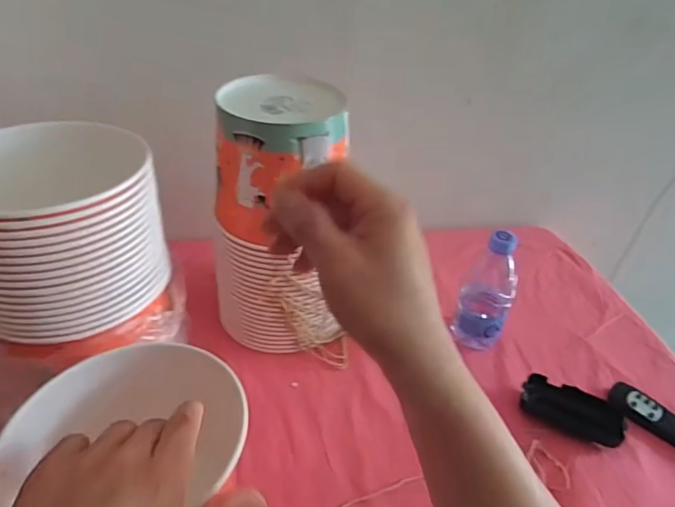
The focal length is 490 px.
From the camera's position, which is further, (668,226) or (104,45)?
(668,226)

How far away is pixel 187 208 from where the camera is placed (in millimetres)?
791

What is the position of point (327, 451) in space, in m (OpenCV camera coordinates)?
(-0.006, 0.200, 0.519)

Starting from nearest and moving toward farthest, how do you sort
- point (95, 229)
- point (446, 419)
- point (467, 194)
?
1. point (446, 419)
2. point (95, 229)
3. point (467, 194)

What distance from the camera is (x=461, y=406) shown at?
28.7cm

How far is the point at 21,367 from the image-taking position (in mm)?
540

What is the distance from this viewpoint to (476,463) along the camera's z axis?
293mm

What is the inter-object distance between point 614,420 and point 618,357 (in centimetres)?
11.6

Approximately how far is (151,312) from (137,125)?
35.5cm

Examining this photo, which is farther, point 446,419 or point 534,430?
point 534,430

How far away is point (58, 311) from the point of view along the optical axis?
43.6cm

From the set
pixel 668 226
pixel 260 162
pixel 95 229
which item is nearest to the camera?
pixel 95 229

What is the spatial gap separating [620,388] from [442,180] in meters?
0.386

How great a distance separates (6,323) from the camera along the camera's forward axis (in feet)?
1.405

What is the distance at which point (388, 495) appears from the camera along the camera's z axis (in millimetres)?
483

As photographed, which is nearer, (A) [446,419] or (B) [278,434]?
(A) [446,419]

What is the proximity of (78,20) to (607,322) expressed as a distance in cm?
81.1

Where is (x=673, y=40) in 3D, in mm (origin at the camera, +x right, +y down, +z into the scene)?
(515, -325, 684)

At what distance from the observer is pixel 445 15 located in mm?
687

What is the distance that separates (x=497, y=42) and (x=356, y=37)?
0.215 metres

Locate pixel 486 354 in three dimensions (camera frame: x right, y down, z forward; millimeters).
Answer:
(190, 125, 610)

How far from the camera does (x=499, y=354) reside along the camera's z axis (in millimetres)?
613

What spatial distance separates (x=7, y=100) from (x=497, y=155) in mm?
650
